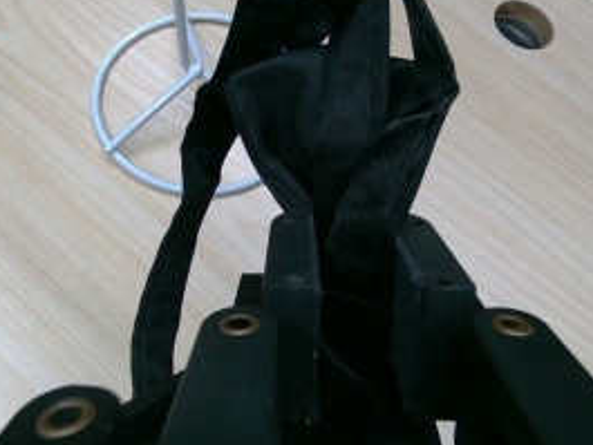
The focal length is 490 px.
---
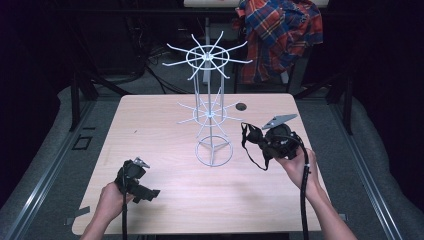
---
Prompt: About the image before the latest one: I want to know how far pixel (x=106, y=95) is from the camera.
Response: Approximately 302 mm.

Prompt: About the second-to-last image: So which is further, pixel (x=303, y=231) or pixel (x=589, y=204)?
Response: Pixel (x=589, y=204).

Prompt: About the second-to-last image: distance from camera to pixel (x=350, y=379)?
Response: Approximately 93 mm.

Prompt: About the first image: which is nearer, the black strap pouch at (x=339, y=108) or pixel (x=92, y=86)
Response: The black strap pouch at (x=339, y=108).

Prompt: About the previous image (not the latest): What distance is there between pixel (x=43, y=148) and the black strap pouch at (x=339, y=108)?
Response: Approximately 251 mm.

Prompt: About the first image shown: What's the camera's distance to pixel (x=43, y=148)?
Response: Approximately 286 mm.

